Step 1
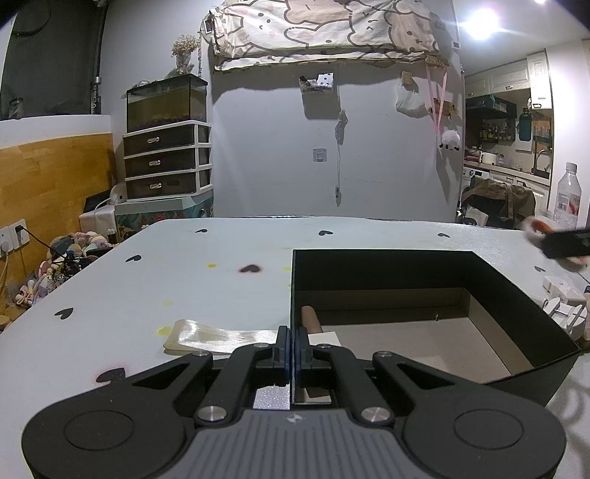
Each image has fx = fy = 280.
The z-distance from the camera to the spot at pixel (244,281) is 34.5 cm.
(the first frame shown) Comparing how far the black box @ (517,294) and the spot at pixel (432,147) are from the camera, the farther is the spot at pixel (432,147).
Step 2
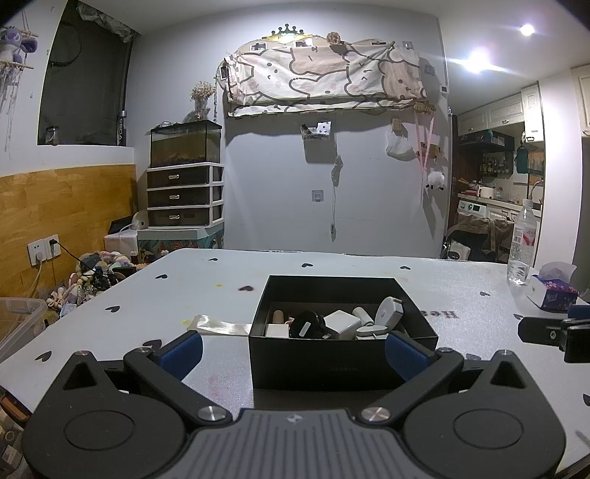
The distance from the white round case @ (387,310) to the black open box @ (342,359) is 14.7 cm.
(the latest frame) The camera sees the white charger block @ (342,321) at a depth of 36.0 cm.
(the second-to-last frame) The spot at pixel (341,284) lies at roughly 26.9 cm from the camera.
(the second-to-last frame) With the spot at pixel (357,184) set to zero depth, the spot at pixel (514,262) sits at -76.3 cm.
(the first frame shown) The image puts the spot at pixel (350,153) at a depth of 112.2 cm.
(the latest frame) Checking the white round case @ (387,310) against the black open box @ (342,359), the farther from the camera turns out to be the white round case.
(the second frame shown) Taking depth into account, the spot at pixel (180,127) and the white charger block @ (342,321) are 115.1 cm apart.
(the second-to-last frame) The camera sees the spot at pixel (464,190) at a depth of 110.1 cm.
